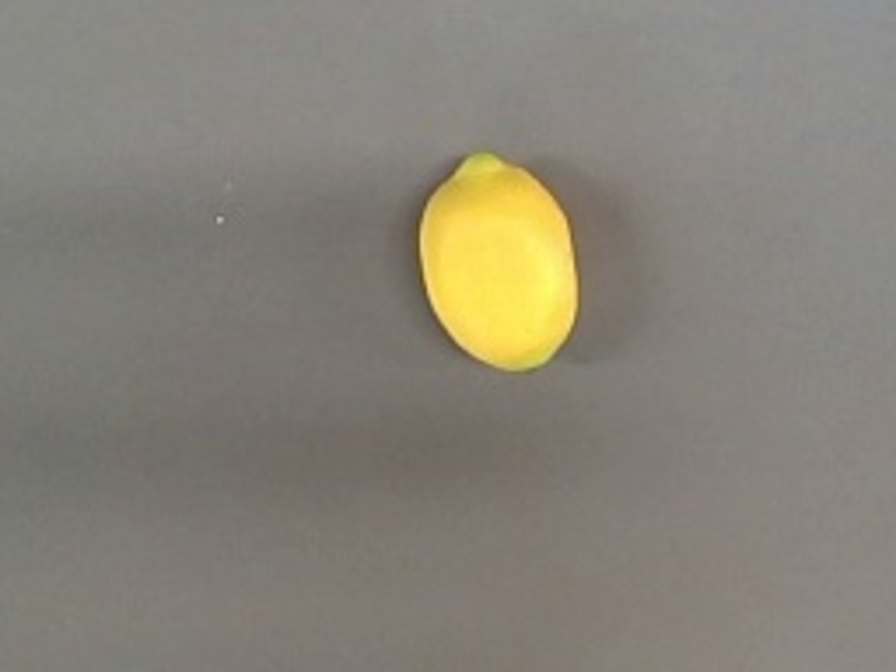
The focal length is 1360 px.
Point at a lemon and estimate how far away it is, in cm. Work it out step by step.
Location: (491, 229)
Edges: (498, 159), (498, 365)
Apparent size = 365 - 159 = 206 px
Real size: about 8.3 cm
Depth = focal length * real size / apparent size = 1360 * 8.3 / 206 = 54.8 cm
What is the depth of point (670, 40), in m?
0.566
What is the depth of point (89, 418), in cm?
61.2
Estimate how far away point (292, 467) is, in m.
0.617
